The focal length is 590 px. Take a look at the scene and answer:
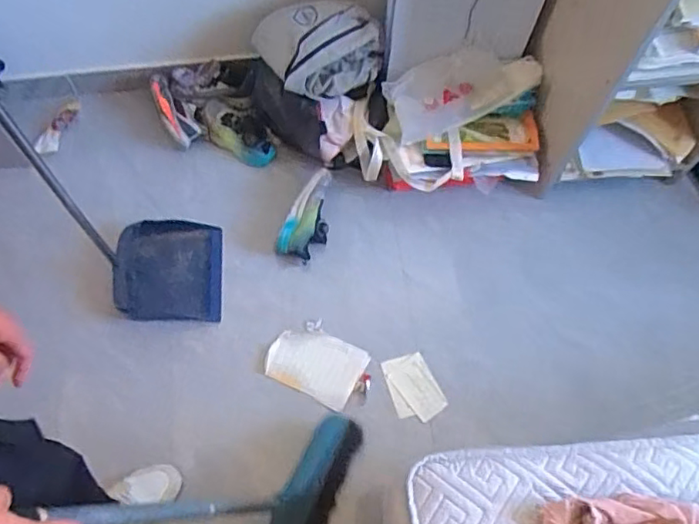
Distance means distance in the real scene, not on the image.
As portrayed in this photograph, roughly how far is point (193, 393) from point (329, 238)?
1.521ft

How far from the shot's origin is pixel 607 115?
1357 millimetres

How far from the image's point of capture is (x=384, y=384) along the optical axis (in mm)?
1266

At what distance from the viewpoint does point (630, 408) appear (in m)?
1.256

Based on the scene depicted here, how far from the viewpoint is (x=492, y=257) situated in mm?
1413

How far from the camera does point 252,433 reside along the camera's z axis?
47.64 inches

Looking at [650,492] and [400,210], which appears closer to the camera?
[650,492]

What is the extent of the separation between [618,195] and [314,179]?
0.733 metres

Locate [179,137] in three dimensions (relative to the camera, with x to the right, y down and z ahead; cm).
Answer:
(-42.9, -31.5, 146.3)

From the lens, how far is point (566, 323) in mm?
1352

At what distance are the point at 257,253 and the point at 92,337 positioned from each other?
0.412 meters

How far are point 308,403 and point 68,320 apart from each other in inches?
22.58

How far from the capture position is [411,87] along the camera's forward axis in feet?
4.458

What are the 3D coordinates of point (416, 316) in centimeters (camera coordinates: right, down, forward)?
(15.0, 12.2, 133.4)

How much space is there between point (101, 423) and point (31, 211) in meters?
0.561

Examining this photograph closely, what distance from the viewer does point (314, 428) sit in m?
1.213

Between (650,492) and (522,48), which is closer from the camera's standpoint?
(650,492)

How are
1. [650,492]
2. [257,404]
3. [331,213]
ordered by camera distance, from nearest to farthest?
[650,492], [257,404], [331,213]

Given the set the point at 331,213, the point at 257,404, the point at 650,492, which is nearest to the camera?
the point at 650,492

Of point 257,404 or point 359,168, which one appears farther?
point 359,168

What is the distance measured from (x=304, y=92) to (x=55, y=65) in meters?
0.667

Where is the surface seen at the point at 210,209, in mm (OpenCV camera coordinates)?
(-334, -125, 1396)

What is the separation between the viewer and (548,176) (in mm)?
1417
